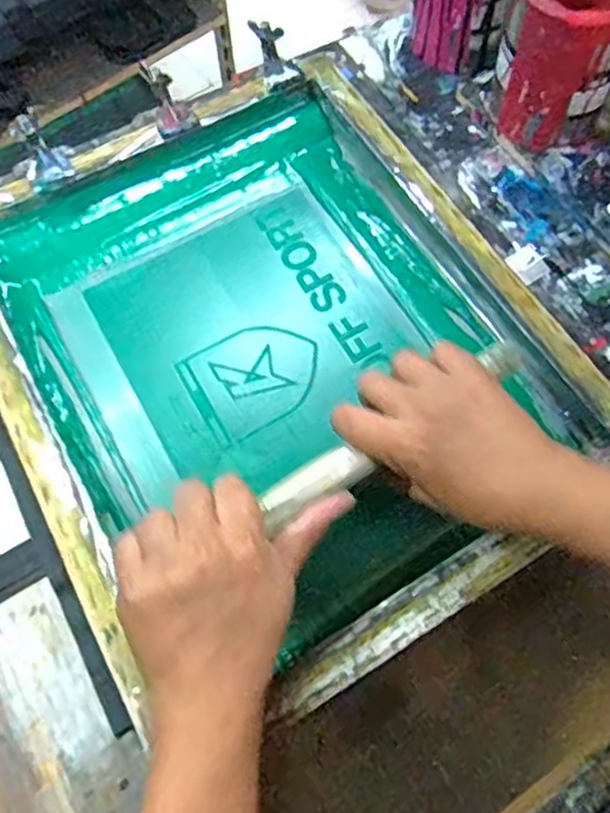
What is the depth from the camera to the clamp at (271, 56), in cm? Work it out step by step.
Edges: (250, 20), (277, 86)
Actual span across the view ≈ 6.8 cm
Span in pixels = √((277 − 250)² + (86 − 20)²) = 71 px
Focal length ≈ 700 px
Distance from the camera = focal length × actual span / span in pixels = 700 × 6.8 / 71 = 67.0 cm
